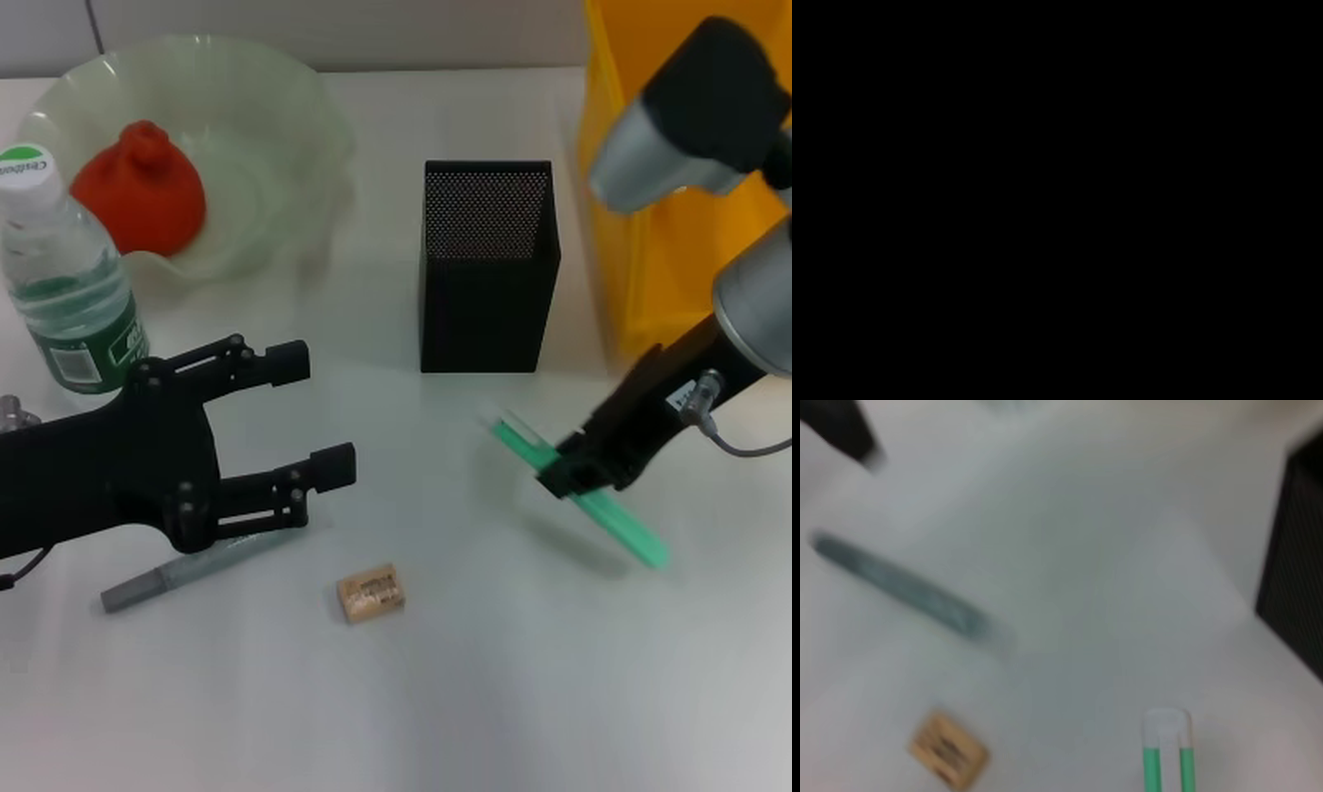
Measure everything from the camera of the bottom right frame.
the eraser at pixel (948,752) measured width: 0.022 m
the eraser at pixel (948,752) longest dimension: 0.035 m
